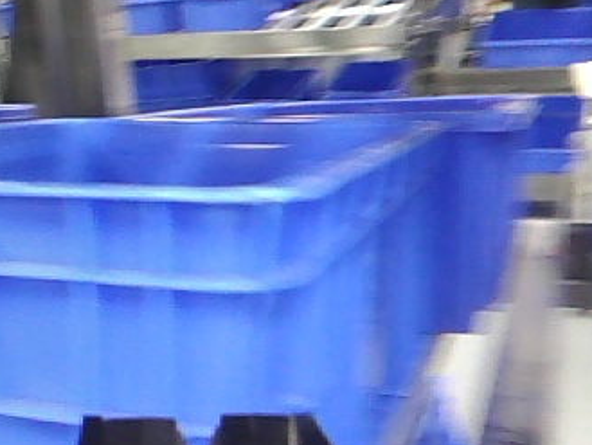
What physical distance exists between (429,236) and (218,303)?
0.366 m

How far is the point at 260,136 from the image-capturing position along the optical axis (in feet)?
2.244

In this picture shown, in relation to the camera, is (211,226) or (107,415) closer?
(211,226)

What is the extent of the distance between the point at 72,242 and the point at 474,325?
1.586ft

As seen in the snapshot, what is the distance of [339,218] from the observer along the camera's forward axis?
1.087 feet

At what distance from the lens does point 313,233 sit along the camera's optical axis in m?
0.301

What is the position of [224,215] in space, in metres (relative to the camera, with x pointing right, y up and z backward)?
(-0.022, 0.002, -0.264)

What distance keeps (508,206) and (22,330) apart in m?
0.498

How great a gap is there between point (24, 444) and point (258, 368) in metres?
0.091

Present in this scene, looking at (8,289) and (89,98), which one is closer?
(8,289)

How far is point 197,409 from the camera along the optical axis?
28.5cm

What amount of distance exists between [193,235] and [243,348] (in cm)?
4.1

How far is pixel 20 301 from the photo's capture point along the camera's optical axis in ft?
0.942

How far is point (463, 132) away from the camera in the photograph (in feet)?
2.224

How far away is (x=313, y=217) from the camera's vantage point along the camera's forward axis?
0.976 feet

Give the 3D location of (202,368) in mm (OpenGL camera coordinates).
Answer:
(-30, -47, -280)

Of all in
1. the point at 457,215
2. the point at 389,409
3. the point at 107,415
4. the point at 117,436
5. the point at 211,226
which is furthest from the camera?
the point at 457,215

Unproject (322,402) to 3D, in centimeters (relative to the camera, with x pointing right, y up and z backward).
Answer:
(1.0, -6.8, -33.6)

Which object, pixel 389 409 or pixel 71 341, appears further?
pixel 389 409

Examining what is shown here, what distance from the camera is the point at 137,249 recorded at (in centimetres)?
27.1

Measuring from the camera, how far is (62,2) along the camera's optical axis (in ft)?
3.322

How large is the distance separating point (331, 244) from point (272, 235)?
5.7cm

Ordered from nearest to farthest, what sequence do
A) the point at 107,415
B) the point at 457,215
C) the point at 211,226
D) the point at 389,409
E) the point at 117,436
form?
the point at 117,436 < the point at 211,226 < the point at 107,415 < the point at 389,409 < the point at 457,215
